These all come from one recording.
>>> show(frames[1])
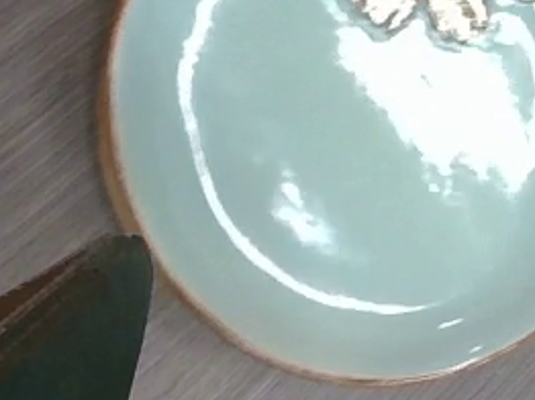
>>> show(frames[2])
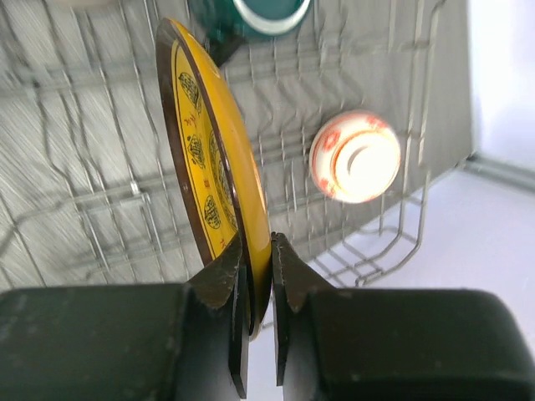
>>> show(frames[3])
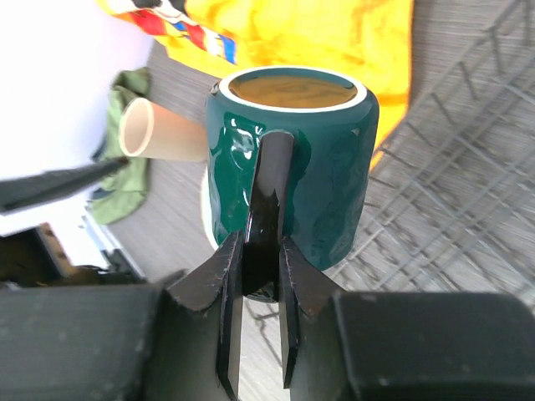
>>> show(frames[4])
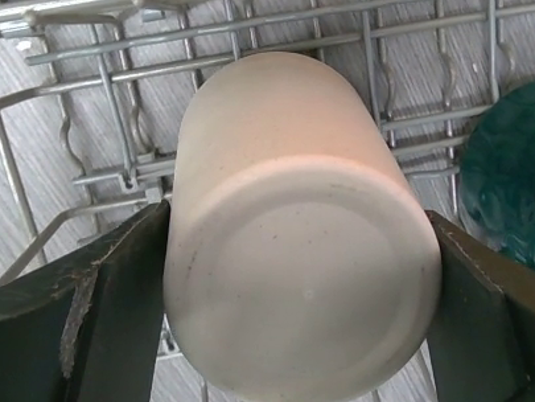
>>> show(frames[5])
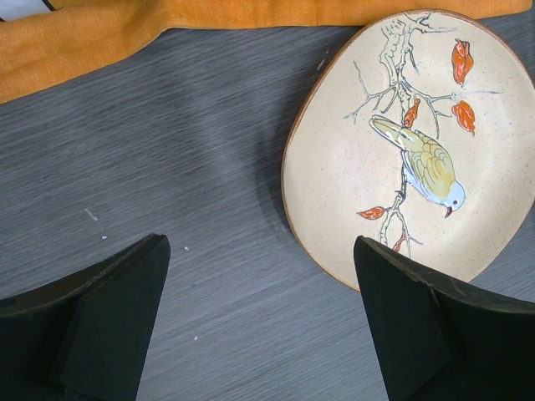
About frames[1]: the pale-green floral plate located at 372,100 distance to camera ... 11.3 in
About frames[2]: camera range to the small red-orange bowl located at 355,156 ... 14.4 in
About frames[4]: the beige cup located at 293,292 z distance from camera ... 4.5 in
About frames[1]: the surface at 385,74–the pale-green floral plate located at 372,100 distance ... 0.4 in
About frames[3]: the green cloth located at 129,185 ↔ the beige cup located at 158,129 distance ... 10.6 in
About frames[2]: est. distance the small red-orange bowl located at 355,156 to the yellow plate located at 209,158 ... 8.5 in
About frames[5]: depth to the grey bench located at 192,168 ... 8.9 in
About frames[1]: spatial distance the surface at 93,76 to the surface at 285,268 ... 3.7 in
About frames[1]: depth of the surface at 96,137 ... 11.4 in
